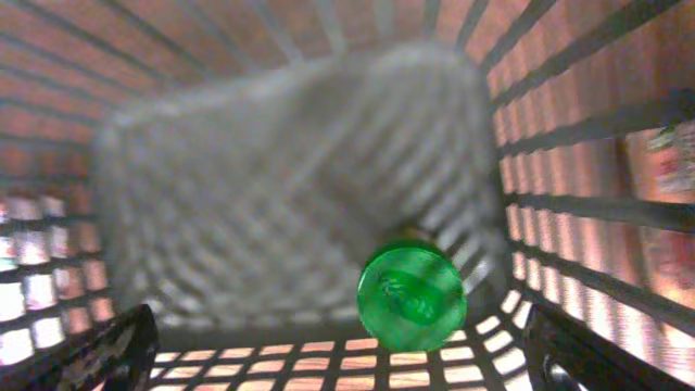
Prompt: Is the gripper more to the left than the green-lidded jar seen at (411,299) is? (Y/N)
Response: Y

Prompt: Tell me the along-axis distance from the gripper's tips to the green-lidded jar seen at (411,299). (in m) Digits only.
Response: 0.09

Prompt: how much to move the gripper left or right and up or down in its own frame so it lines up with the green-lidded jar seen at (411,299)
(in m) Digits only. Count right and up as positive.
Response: [0.04, -0.07]

